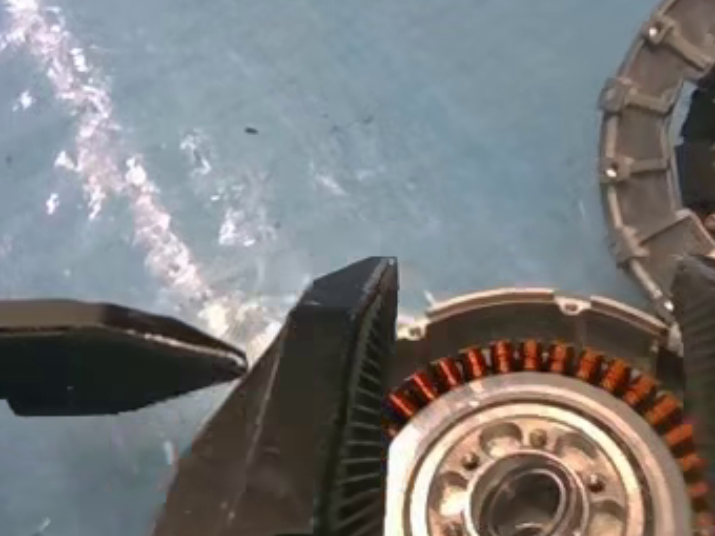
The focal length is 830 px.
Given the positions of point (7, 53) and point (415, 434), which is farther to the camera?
point (7, 53)

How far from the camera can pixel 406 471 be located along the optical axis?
0.168 metres

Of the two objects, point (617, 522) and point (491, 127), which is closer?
point (617, 522)

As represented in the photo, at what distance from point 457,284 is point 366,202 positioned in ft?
0.142

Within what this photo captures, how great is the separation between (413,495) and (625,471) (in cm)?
4.1

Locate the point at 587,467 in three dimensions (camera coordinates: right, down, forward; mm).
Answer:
(45, 39, 162)

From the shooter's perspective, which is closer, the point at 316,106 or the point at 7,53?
the point at 316,106

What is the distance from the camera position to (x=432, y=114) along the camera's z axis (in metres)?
0.273

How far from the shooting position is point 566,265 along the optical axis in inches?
8.87

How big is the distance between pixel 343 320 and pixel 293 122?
207 millimetres

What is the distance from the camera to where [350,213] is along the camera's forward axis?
25.2 centimetres

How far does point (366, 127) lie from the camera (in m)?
0.275

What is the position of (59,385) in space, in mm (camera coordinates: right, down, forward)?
(-62, 25, 184)

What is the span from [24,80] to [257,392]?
28.5cm

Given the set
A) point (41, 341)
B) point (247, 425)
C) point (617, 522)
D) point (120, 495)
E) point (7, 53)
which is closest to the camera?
point (247, 425)

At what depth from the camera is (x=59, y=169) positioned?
286mm

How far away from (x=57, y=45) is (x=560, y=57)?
0.653ft

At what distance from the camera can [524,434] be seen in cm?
16.8

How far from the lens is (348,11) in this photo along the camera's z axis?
31.9cm

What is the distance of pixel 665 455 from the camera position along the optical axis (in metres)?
0.161

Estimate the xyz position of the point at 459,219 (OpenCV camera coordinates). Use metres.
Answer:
(0.030, -0.014, 0.243)

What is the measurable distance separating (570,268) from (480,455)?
77 millimetres

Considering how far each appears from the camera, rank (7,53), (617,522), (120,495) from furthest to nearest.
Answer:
1. (7,53)
2. (120,495)
3. (617,522)
